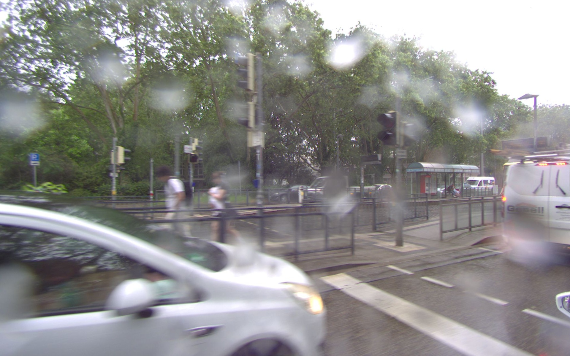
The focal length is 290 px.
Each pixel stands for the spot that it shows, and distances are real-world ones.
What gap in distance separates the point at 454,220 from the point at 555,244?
2.68m

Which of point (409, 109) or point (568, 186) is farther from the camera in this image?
point (409, 109)

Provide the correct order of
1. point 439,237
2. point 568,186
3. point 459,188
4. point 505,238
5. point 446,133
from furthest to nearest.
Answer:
1. point 446,133
2. point 459,188
3. point 439,237
4. point 505,238
5. point 568,186

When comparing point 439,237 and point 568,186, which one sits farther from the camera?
point 439,237

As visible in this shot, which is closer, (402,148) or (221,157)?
(402,148)

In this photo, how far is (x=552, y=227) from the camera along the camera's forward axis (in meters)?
5.57

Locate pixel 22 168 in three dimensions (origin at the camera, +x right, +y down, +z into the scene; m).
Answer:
(-20.23, -0.89, 22.30)

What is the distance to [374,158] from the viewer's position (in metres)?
20.1

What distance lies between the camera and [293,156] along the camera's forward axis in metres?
33.7

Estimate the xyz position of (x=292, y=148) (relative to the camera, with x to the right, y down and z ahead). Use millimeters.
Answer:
(567, -3446, 33342)

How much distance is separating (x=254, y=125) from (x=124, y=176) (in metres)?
22.2

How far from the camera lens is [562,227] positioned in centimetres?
543

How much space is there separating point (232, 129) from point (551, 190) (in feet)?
114

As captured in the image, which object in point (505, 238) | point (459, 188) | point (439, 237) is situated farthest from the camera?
point (459, 188)

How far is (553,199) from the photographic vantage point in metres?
5.54

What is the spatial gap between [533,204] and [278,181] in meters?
30.3

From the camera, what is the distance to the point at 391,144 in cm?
687

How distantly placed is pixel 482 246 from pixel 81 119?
1441 inches

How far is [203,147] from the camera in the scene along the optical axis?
31.8 meters

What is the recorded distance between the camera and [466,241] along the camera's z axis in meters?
7.20

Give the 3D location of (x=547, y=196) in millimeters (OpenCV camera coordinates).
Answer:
(5005, 303, 5612)

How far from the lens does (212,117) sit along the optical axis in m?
36.9

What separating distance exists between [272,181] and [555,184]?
27.6 metres
